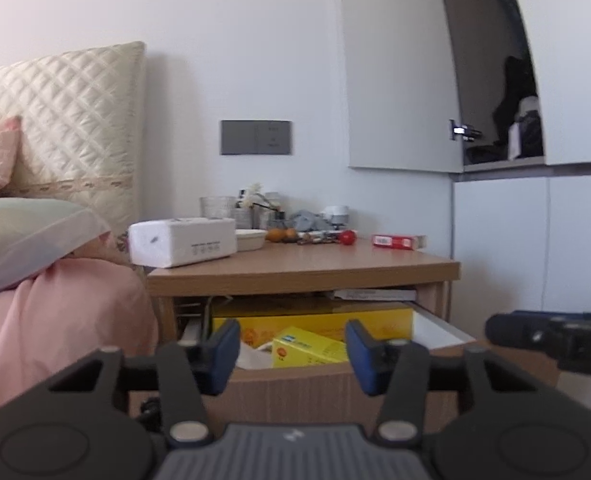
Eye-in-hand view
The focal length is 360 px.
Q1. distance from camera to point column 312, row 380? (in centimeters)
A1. 21.0 cm

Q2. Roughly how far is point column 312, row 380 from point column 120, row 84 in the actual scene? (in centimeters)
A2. 73.7 cm

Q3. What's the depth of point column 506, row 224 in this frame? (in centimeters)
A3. 74.0 cm

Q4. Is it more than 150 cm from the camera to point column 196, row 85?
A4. No

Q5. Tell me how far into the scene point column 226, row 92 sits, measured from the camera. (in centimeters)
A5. 81.8 cm

